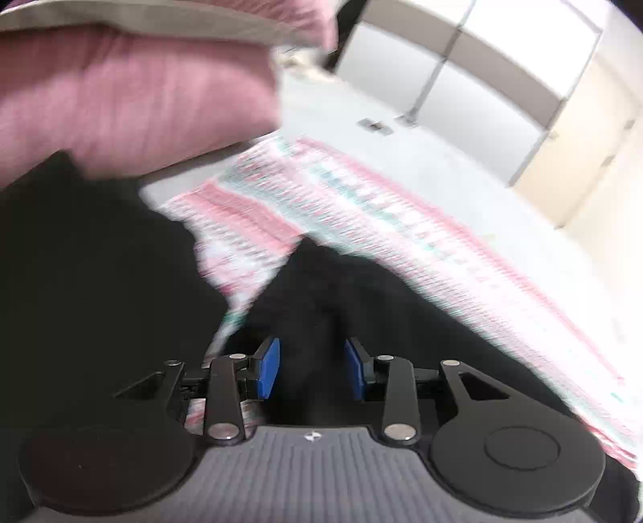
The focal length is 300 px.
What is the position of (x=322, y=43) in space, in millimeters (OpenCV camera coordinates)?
(3, -307, 310)

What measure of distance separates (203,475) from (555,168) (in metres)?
2.768

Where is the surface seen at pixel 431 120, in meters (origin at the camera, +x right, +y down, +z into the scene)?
(0.740, -1.032, 1.712)

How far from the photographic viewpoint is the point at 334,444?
57mm

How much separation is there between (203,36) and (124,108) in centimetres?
10.9

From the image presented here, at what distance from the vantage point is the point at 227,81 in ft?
0.945

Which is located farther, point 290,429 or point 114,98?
point 114,98

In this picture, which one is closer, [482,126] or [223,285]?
[223,285]

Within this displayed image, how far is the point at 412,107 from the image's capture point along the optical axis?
5.612ft

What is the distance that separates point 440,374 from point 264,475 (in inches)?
2.75

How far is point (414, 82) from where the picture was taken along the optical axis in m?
1.615

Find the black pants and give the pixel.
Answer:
[362, 306]

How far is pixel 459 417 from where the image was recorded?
6.2 cm

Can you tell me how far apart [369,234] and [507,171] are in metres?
1.919

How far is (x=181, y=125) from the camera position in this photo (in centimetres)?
27.8

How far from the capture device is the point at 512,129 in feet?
5.023

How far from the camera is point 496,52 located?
4.231 feet

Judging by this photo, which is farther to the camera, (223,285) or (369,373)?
(223,285)
